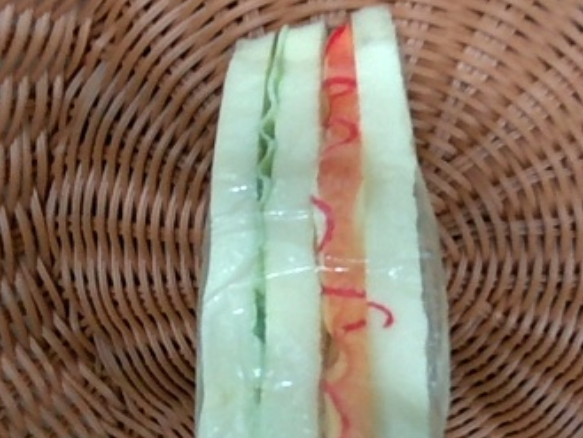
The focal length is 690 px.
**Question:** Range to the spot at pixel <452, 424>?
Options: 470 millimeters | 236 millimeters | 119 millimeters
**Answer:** 236 millimeters

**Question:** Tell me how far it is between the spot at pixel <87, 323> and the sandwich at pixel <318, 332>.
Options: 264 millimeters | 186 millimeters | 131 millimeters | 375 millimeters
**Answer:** 131 millimeters

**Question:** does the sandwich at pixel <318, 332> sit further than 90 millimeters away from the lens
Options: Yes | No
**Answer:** Yes

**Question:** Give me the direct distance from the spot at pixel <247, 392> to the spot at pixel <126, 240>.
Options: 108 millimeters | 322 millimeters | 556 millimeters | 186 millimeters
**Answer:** 108 millimeters

